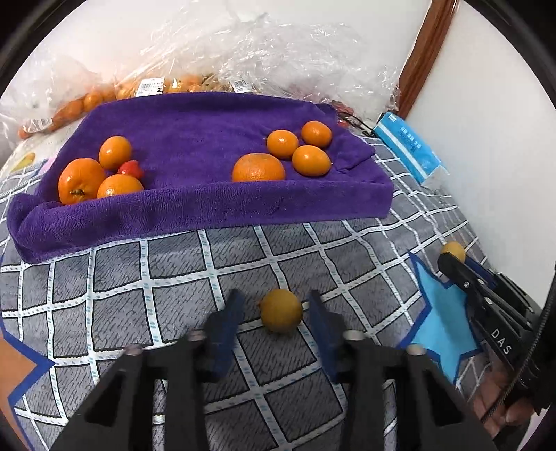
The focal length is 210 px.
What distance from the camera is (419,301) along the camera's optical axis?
154 mm

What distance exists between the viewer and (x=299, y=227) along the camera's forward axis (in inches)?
6.81

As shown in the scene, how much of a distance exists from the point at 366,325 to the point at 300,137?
0.765 feet

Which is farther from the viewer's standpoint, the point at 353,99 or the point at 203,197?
the point at 353,99

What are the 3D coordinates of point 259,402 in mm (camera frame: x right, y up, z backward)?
(-8, -84, -87)

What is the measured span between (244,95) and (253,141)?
9.5cm

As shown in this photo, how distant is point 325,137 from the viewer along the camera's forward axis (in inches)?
9.55

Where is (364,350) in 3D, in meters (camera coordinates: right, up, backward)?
(0.033, -0.040, -0.067)

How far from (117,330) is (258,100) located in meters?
0.311

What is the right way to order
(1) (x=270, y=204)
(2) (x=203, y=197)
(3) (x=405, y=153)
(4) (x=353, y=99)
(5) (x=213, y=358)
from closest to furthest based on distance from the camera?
(5) (x=213, y=358), (2) (x=203, y=197), (1) (x=270, y=204), (3) (x=405, y=153), (4) (x=353, y=99)

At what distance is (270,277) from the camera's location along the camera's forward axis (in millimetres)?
139

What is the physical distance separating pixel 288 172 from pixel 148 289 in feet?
0.528

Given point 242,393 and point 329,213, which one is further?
point 329,213

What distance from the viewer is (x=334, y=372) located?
2.52 inches

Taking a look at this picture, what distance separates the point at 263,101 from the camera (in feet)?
0.859

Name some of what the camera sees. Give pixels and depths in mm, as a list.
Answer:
- small red fruit (130, 170): 131 mm
- purple towel (209, 204): 127 mm
- small yellow fruit (280, 311): 110 mm

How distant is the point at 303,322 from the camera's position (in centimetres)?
12.6

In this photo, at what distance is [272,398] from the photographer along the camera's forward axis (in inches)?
3.56
